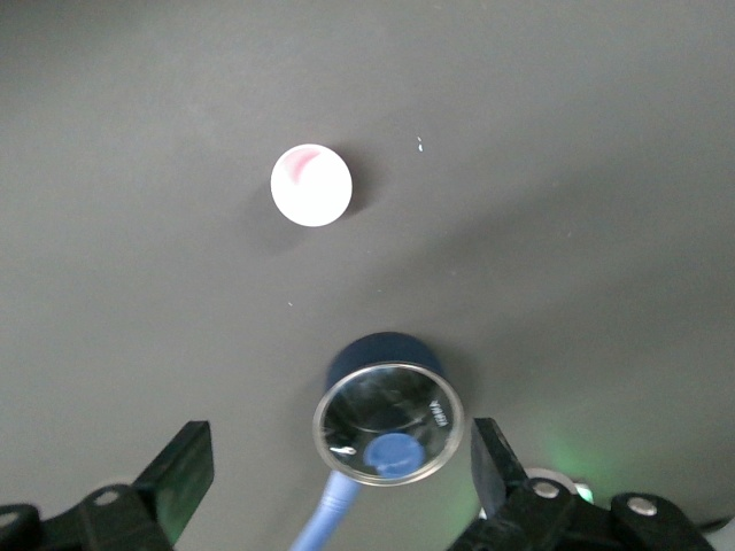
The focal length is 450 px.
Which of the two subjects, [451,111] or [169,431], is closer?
[451,111]

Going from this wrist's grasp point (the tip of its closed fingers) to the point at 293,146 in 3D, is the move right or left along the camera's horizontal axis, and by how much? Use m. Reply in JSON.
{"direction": "left", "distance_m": 0.074}

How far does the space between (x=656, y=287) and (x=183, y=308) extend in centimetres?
59.5

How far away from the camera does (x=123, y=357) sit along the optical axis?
0.56 metres

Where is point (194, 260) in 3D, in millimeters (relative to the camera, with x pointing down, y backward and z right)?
(-24, -519, -207)

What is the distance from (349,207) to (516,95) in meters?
0.22

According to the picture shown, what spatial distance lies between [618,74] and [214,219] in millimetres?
471

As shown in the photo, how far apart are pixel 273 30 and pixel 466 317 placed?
0.39 metres

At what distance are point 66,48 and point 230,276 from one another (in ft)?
0.91

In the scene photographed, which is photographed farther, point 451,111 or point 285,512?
point 285,512

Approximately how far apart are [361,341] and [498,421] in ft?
0.77

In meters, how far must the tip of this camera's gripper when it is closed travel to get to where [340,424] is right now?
0.39

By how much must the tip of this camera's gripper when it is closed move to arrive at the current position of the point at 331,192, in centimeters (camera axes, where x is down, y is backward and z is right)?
(-15.0, -28.1, -3.0)

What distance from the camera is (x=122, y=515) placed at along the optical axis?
0.10m

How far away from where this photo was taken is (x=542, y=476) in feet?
2.15

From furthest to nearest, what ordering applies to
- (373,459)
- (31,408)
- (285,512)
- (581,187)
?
(285,512), (31,408), (581,187), (373,459)

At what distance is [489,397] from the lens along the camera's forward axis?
60.8cm

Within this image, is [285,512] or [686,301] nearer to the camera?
[686,301]

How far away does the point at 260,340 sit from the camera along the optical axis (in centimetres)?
56.0

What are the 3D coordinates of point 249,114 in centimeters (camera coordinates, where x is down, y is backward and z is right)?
(-17.6, -46.9, -12.9)

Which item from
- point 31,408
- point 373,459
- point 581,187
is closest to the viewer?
point 373,459

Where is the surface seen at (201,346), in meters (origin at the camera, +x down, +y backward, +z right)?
(0.083, -0.558, -0.213)

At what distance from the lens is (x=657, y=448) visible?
65.6 cm

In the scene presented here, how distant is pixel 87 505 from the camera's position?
103 millimetres

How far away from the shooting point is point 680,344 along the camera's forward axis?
0.60m

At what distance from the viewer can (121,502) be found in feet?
0.34

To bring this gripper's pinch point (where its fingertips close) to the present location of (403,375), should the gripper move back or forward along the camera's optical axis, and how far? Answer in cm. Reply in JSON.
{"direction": "forward", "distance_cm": 36.5}
